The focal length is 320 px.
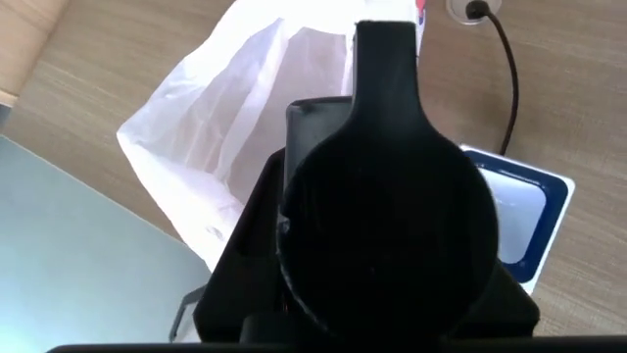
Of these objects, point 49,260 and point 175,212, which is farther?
point 49,260

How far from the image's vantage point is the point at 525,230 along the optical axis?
0.24 meters

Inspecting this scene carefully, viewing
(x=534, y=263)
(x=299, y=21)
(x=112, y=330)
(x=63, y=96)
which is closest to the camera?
(x=534, y=263)

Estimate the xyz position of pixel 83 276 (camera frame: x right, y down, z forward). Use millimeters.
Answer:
(-937, 413, 1295)

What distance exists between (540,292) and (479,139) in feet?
0.49

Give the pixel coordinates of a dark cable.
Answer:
(512, 71)

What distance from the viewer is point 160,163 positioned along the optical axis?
328 millimetres

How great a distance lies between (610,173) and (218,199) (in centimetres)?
37.9

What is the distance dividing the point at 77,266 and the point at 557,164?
162.2 centimetres

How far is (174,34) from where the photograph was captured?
45.6 centimetres

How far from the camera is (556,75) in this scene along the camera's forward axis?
1.047 feet

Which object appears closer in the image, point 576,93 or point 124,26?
point 576,93

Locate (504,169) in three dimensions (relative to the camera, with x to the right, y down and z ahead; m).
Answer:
(0.154, -0.005, 0.257)

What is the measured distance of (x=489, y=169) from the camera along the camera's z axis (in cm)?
25.9

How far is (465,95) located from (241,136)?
25.1cm

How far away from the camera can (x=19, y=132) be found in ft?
1.59

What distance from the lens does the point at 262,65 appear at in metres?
0.36

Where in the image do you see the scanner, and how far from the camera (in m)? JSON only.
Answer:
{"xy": [524, 210], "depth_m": 0.242}

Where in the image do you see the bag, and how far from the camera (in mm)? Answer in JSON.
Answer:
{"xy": [245, 146], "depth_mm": 374}

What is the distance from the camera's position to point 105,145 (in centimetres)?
43.8
